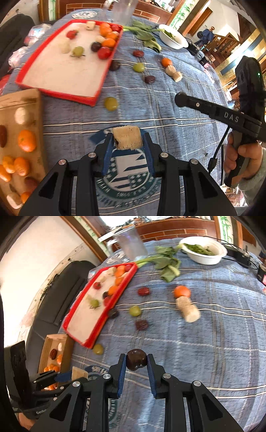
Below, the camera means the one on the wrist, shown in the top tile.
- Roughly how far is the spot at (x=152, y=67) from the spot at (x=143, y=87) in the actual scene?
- Looks like 3.3 inches.
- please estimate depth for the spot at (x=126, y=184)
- Around 5.5 inches.
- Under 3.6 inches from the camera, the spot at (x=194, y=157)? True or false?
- false
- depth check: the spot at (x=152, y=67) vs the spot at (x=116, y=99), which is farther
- Looks like the spot at (x=152, y=67).
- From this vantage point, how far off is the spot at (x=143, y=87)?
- Looks like 8.7 inches.
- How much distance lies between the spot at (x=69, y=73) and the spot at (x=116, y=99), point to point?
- Roughly 4.6 inches.
